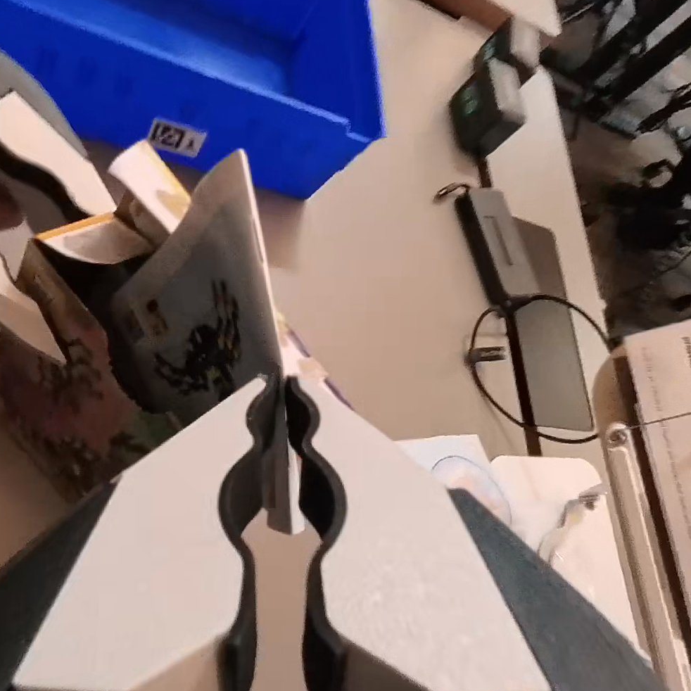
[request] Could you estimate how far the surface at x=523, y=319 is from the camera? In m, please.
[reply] 0.650 m
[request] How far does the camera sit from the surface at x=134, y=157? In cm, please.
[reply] 21.6 cm
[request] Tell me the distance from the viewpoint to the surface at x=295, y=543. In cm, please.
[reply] 39.8 cm
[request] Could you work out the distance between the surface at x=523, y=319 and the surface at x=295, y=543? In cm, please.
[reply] 37.8 cm
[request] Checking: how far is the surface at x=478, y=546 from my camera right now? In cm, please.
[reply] 8.3 cm
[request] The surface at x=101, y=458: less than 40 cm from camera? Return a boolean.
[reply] true
